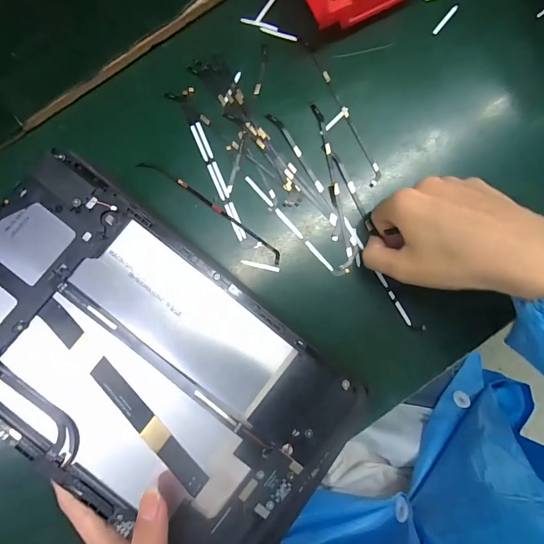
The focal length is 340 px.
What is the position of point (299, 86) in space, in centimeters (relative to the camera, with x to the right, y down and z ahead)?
(2.3, -15.6, 28.7)

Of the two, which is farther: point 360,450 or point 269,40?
point 360,450

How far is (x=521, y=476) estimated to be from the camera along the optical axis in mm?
291

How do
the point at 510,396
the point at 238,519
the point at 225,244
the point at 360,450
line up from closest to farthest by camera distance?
1. the point at 238,519
2. the point at 225,244
3. the point at 360,450
4. the point at 510,396

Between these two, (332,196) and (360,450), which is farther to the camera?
(360,450)

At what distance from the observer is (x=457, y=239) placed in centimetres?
20.6

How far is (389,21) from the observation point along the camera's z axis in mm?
290

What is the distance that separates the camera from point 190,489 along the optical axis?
0.20 m

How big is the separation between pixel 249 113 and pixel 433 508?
36.1 cm

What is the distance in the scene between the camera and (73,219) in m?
0.21

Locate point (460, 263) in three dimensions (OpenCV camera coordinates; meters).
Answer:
(0.115, -0.005, 0.209)

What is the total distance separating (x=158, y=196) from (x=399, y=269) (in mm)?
192

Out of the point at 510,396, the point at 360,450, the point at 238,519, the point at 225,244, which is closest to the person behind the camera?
the point at 238,519

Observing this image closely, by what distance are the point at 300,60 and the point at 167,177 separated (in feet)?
0.49

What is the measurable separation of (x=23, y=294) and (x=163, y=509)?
0.480ft

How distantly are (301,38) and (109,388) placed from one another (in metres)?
0.31

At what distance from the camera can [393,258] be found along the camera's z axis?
23.8cm

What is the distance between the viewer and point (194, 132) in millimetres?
282

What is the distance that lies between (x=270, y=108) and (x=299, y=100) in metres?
0.03

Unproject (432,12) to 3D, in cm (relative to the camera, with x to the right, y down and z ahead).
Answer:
(13.8, -22.3, 29.3)

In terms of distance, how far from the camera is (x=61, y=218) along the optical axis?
20.7 centimetres

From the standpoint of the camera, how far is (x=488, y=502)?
26.8 cm

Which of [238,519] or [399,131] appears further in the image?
[399,131]
